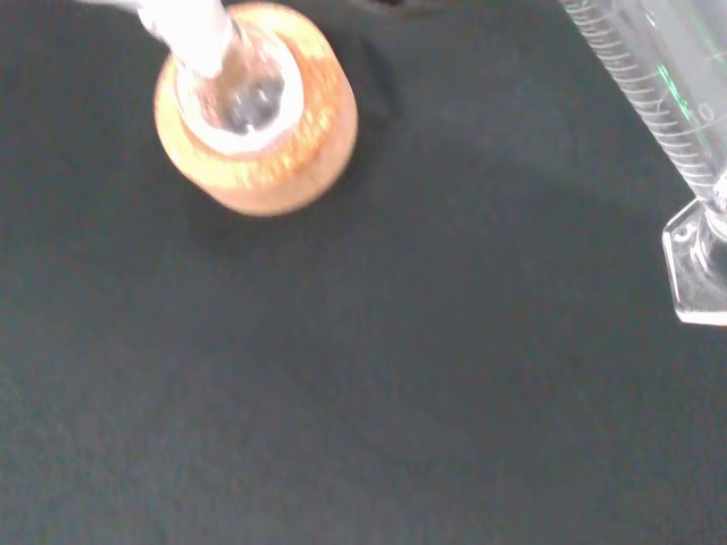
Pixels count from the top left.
Query: Depth to the spot at pixel (32, 202), please.
[a] 0.334 meters
[b] 0.540 meters
Result: a
Query: Depth to the spot at pixel (620, 288), please.
[a] 0.264 meters
[b] 0.504 meters
[c] 0.138 meters
[d] 0.072 meters
Result: a
Query: Depth to the spot at pixel (73, 299), please.
[a] 0.469 meters
[b] 0.697 meters
[c] 0.316 meters
[d] 1.034 meters
Result: c
Query: Depth to the spot at pixel (174, 508), please.
[a] 0.611 meters
[b] 0.282 meters
Result: b
Query: Depth to the spot at pixel (81, 304), please.
[a] 0.211 meters
[b] 0.314 meters
[c] 0.696 meters
[d] 0.468 meters
Result: b
Query: Depth to the spot at pixel (287, 140), please.
[a] 0.559 meters
[b] 0.139 meters
[c] 0.279 meters
[d] 1.119 meters
Result: c
Query: Where along the depth axis is the spot at pixel (230, 218), counting from the camera?
[a] 0.445 meters
[b] 0.308 meters
Result: b
Query: Find the real distance, not the image one, between the spot at pixel (174, 508) and the spot at pixel (81, 304).
[a] 0.205 meters
[b] 0.049 meters
[c] 0.101 meters
[d] 0.024 meters
Result: c
